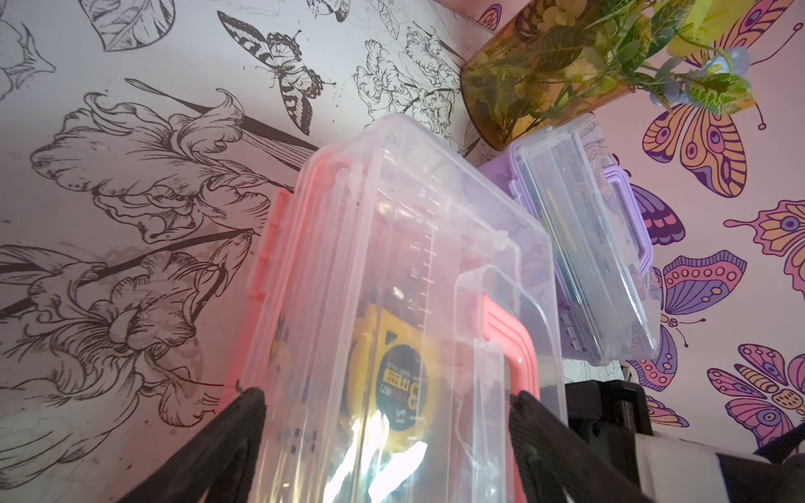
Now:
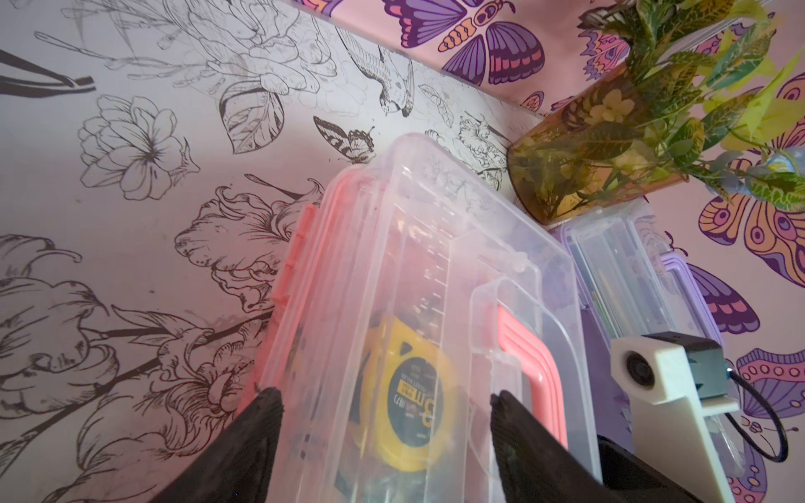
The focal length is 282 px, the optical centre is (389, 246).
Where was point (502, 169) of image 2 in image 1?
[455, 90]
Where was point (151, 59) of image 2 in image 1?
out of view
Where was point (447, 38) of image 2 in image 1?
out of view
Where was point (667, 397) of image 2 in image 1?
moved
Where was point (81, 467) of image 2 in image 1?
out of view
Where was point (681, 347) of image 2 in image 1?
moved
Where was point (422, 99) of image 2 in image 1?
[361, 3]
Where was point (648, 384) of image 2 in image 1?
moved
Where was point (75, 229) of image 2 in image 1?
out of view
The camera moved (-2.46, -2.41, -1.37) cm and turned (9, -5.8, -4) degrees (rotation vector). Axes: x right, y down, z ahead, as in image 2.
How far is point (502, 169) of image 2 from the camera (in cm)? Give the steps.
Same point in image 1: (455, 90)
Lens distortion: small, but non-square pixels can throw off triangulation
Estimated depth ≈ 43.2 cm
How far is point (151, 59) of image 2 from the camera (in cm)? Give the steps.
Same point in image 1: out of view, so can't triangulate
Estimated depth ≈ 18.5 cm
